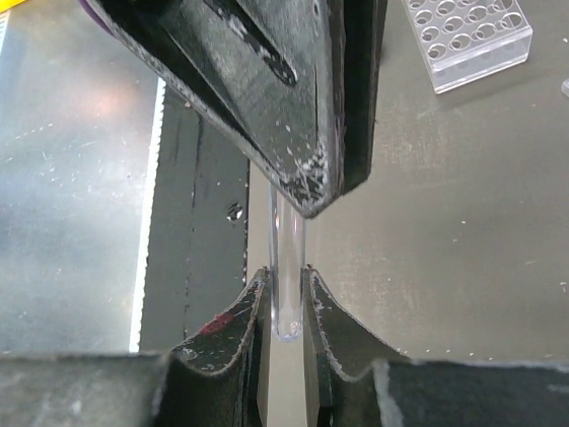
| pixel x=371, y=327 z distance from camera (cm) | 31.1 |
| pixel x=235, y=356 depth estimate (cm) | 7.3 |
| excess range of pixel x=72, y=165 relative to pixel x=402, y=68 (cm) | 14.5 |
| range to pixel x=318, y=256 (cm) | 34.6 |
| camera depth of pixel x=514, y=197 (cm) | 29.4 |
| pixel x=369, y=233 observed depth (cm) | 33.3 |
